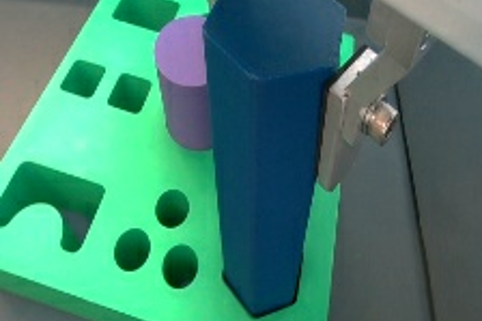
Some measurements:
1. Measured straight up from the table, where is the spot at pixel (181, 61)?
It's 99 millimeters up.
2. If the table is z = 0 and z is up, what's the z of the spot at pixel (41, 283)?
Its height is 49 millimeters.
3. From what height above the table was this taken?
It's 251 millimeters up.
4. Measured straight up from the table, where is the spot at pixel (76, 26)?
It's 0 millimeters up.
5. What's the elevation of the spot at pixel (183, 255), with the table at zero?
It's 40 millimeters up.
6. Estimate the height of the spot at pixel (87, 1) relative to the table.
It's 0 millimeters up.
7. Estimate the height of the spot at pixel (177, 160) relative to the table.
It's 49 millimeters up.
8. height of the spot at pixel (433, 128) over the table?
It's 25 millimeters up.
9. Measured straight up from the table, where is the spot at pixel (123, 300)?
Its height is 49 millimeters.
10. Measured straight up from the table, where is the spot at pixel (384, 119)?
Its height is 172 millimeters.
